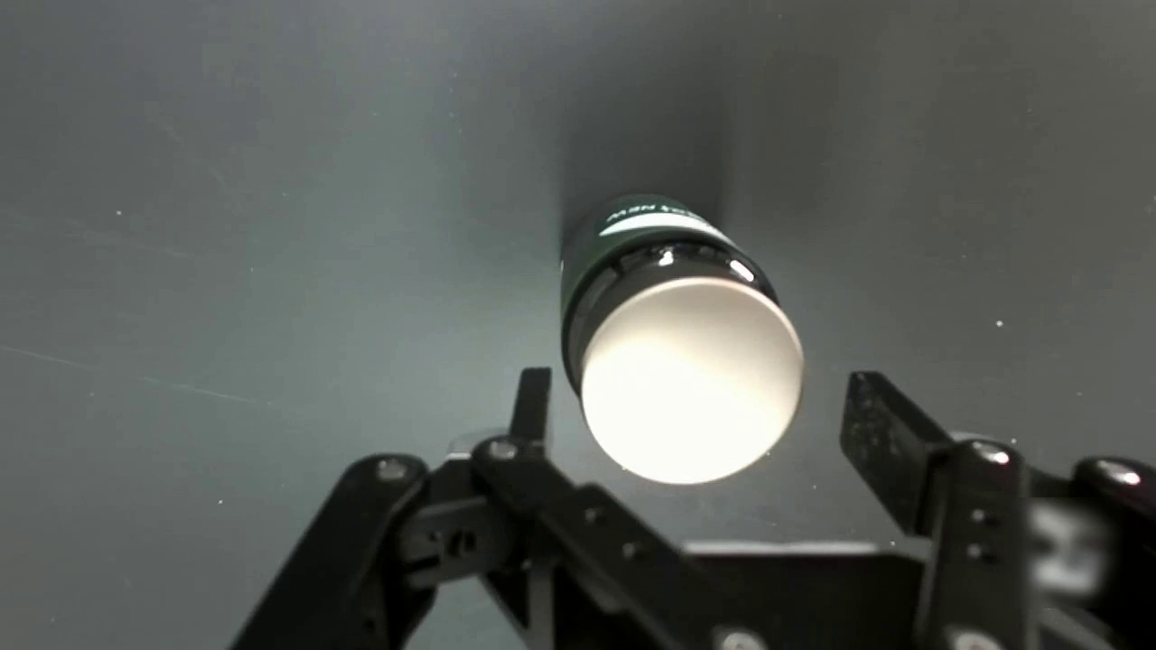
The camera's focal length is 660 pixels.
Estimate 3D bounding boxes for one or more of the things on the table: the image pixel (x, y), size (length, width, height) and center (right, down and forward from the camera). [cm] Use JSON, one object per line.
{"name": "dark bottle with white cap", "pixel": [683, 361], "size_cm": [6.1, 5.5, 11.2], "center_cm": [2.6, -0.7, 21.7]}

